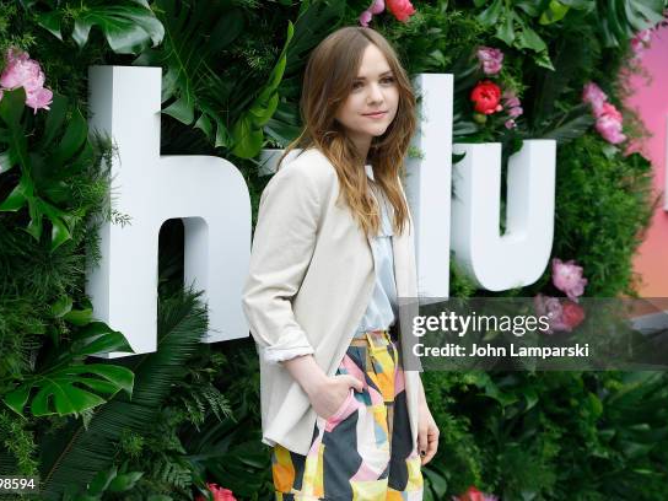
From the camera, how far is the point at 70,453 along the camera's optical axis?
273 cm

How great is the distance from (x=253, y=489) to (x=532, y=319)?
1.43 meters

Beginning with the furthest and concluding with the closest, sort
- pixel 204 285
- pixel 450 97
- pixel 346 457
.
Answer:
pixel 450 97 → pixel 204 285 → pixel 346 457

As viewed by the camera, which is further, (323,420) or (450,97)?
(450,97)

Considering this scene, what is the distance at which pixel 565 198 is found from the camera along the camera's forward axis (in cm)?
421

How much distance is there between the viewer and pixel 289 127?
3.07 metres

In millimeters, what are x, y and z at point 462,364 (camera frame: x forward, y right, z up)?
(3831, 425, -376)

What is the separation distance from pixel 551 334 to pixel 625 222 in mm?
516

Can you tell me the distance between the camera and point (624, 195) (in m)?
4.31

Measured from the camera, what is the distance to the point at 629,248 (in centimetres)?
439

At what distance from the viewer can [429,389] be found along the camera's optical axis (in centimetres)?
357

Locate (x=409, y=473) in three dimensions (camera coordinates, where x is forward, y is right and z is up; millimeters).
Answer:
(2559, 167, -493)

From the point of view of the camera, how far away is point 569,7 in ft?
12.8

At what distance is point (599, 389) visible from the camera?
14.5 feet

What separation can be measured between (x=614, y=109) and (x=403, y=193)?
1915 millimetres

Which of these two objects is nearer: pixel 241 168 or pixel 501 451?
pixel 241 168

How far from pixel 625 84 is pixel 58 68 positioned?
8.71 feet

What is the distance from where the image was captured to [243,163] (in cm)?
303

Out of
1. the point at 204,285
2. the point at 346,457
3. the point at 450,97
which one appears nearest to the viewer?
the point at 346,457

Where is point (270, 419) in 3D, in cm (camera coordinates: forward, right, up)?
(245, -13, -36)

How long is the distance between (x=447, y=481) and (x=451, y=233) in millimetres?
806

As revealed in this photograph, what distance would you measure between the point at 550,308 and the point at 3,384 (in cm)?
223

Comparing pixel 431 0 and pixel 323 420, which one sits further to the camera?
pixel 431 0
